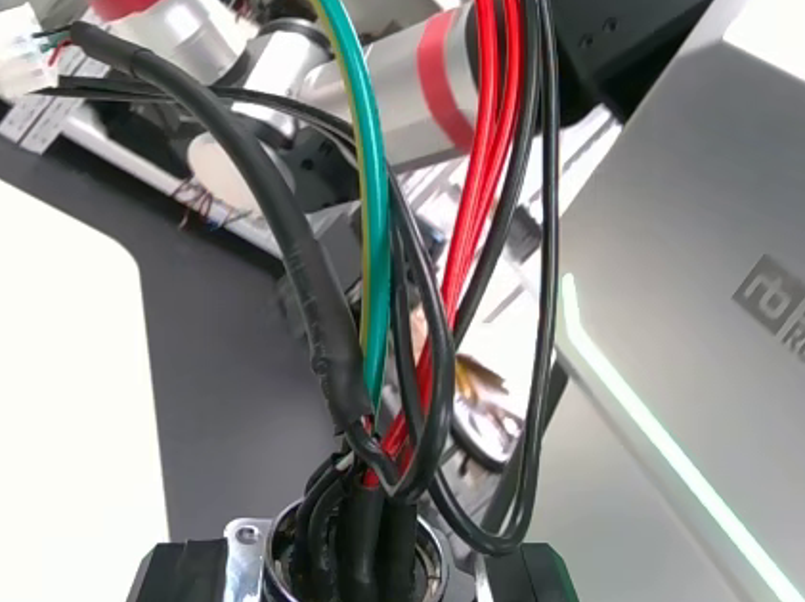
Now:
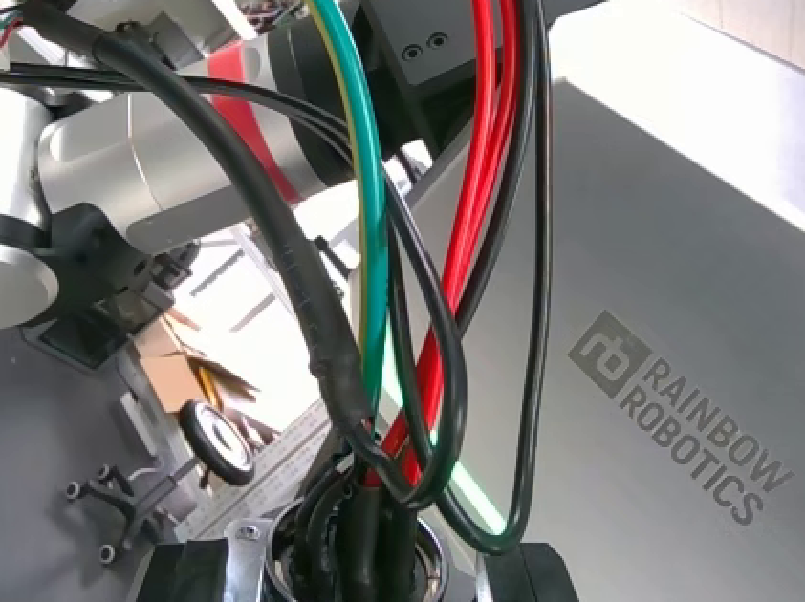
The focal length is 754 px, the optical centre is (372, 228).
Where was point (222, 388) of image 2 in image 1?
[477, 381]
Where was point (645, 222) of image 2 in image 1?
[800, 167]
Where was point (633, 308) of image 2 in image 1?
[791, 249]
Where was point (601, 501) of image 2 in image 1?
[766, 431]
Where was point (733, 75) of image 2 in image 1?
out of view
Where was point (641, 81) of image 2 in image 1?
[802, 30]
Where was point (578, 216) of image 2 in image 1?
[737, 168]
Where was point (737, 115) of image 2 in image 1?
out of view
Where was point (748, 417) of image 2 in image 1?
out of view
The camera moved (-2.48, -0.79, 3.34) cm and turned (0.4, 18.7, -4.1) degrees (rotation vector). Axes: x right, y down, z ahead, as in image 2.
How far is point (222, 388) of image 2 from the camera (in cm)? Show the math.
Same point in image 1: (477, 381)
Lens distortion: small
With the camera's turn undone = (477, 381) rotated by (-0.4, -18.7, 4.1) degrees = (217, 386)
Parallax in x = 217 − 222 = -5 px, too small to triangulate
Estimated depth ≈ 317.4 cm
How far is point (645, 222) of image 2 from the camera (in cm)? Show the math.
Same point in image 1: (800, 167)
Lens distortion: small
With the camera's turn undone = (800, 167) rotated by (-0.4, -18.7, 4.1) degrees = (520, 198)
Parallax in x = 520 − 645 = -125 px
Pixels from centre = 520 − 372 = 148 px
Depth = (focal length × move right − pixels from centre × move ahead) / parallax = (754 × (-2.48) − 148 × 3.34) / (-125) = (-1869.92 − 494.32) / (-125) = -2364.24 / (-125) = 18.9 cm
